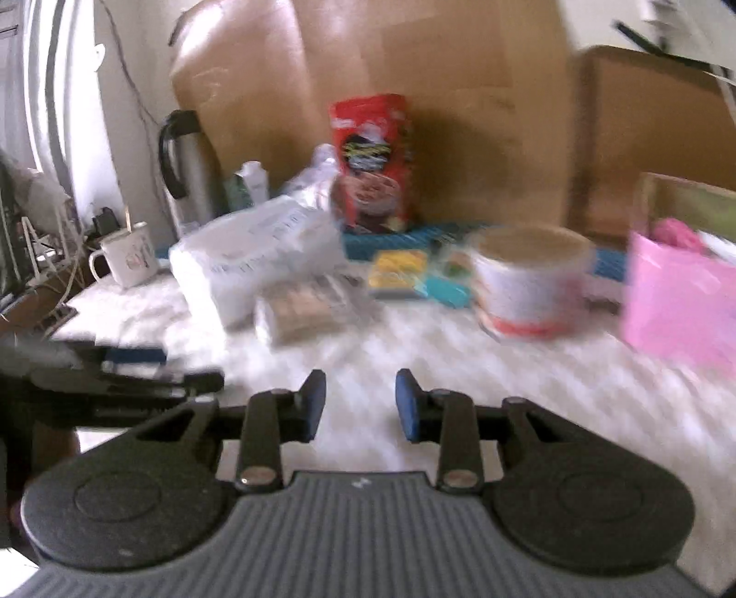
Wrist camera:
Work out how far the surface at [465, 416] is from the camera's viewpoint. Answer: 3.2 inches
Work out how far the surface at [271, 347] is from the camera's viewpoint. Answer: 9.6 inches
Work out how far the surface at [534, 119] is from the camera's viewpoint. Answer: 15.2 inches
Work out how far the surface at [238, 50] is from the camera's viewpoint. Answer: 20.0 inches
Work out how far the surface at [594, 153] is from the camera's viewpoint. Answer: 14.0 inches
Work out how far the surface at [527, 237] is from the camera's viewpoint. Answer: 8.5 inches
